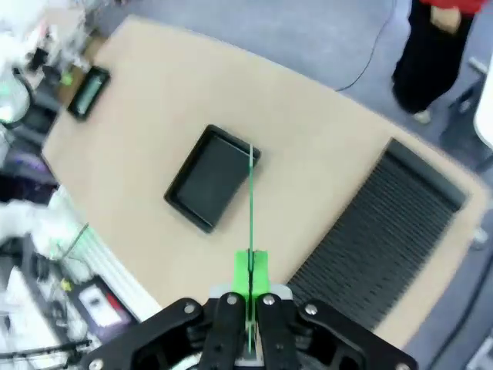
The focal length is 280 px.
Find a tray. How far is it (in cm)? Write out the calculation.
Position in the image: (212, 173)
Edges: (185, 161), (234, 192)
Span in pixels = sqrt((234 - 185)^2 + (192 - 161)^2) = 58 px
Physical span: about 12.5 cm
Distance = focal length * physical span / span in pixels = 280 * 12.5 / 58 = 60.3 cm
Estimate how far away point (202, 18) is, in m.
1.824
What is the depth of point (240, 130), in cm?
57.5
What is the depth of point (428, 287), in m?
0.396
